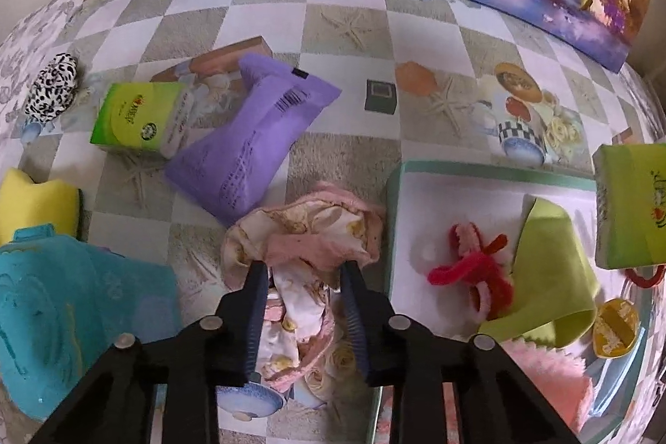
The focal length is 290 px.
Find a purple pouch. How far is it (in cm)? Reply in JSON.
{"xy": [225, 171], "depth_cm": 13.8}
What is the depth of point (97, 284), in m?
0.074
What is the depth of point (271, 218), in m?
0.138
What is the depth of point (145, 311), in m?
0.104
